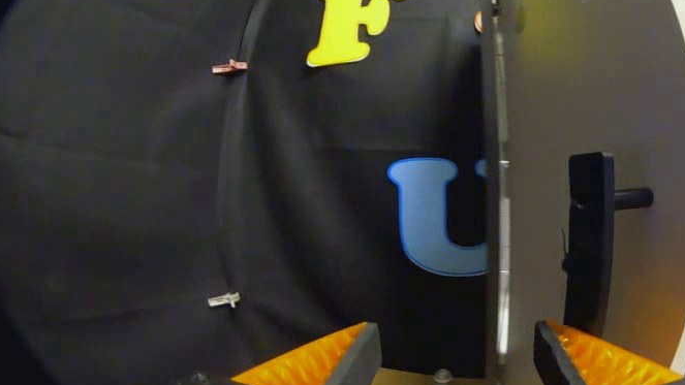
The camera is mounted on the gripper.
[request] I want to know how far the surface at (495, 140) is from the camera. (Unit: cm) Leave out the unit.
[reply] 31.9
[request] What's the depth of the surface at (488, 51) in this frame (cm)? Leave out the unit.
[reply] 31.7
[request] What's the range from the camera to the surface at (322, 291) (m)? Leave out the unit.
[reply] 0.864
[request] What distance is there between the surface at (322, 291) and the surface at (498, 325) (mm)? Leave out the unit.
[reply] 602
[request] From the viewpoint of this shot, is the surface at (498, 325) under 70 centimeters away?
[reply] Yes.
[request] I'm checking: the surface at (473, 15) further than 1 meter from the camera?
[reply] No.
